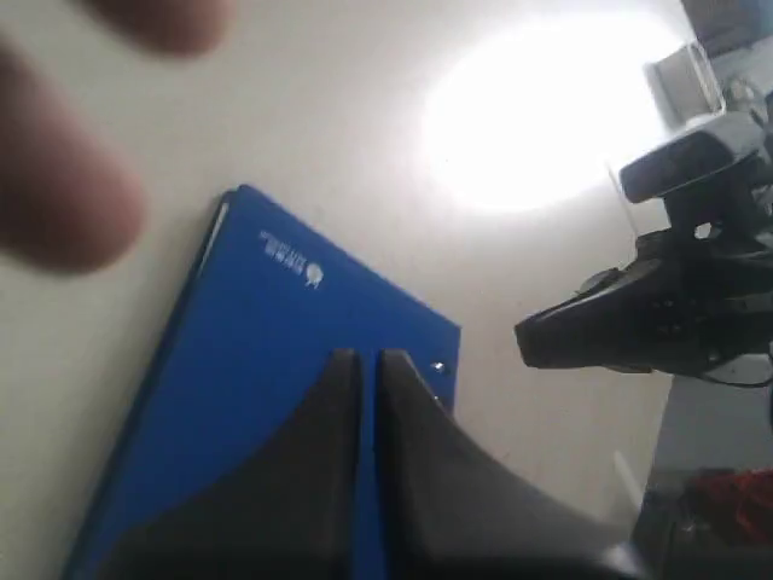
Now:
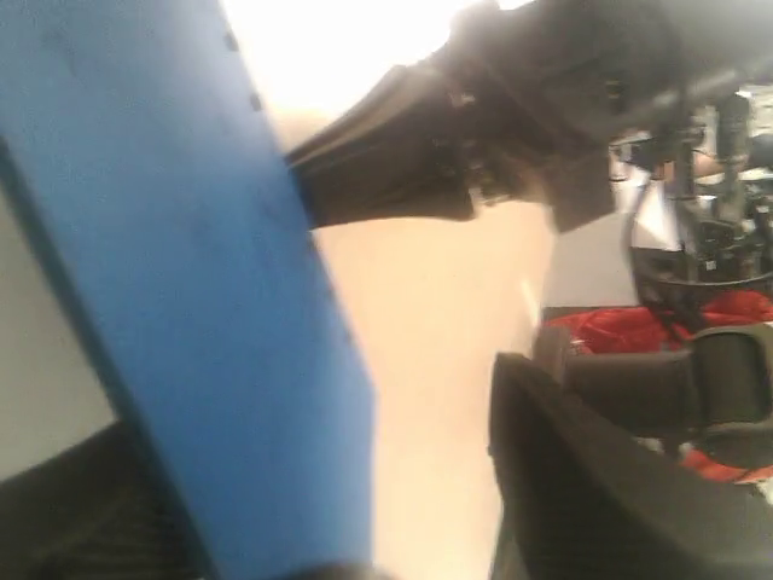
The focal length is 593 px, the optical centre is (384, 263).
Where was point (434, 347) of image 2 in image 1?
hidden
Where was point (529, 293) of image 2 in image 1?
[627, 471]
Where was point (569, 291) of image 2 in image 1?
[724, 453]
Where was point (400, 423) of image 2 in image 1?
out of view
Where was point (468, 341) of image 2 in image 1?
hidden
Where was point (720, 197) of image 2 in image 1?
out of view
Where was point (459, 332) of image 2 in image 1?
hidden
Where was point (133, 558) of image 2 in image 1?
on the gripper
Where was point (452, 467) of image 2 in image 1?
out of view
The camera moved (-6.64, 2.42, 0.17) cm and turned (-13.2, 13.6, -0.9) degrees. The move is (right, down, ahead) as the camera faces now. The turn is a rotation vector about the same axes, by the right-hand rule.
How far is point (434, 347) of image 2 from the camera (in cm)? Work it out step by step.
Match in image 1: hidden, so can't triangulate
Depth by eye ≈ 35.0 cm
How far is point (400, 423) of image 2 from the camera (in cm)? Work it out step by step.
Match in image 1: out of view, so can't triangulate
Depth by eye ≈ 30.0 cm
